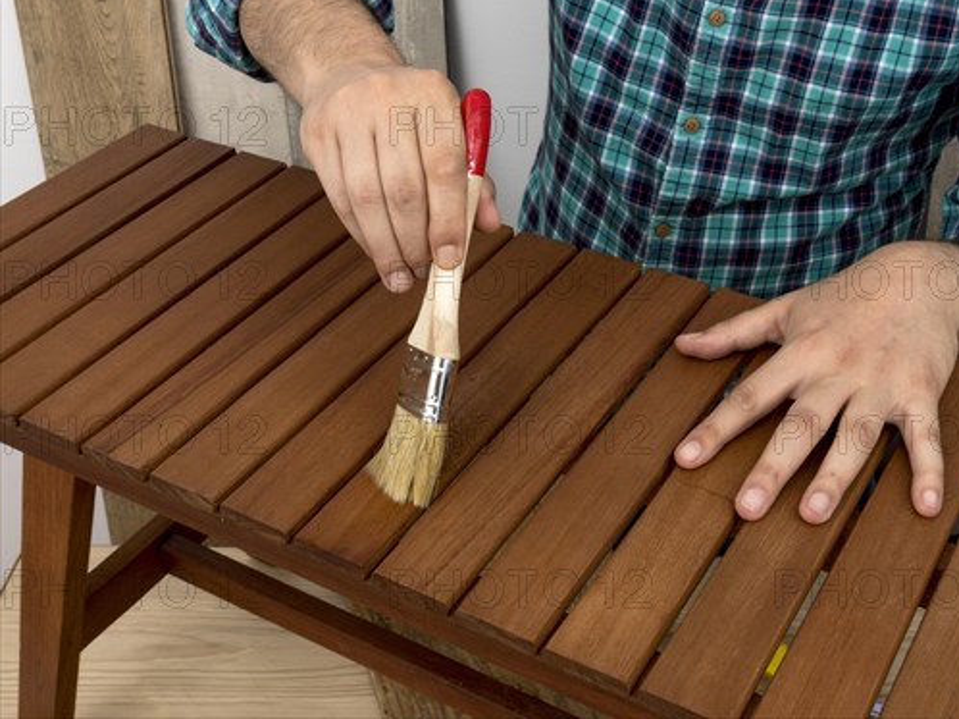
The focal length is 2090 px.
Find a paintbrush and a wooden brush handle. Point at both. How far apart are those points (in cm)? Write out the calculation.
Paintbrush: pixel (432, 353), depth ≈ 116.8 cm
Wooden brush handle: pixel (451, 280), depth ≈ 115.5 cm
Difference in the image plane ≈ 4.2 cm
Depth difference = 116.8 − 115.5 = 1.3 cm
Total distance = √(difference in the image plane² + depth difference²) = √(4.2² + 1.3²) = 4.4 cm
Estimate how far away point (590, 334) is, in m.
1.310
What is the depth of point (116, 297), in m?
1.320
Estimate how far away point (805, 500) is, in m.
1.181
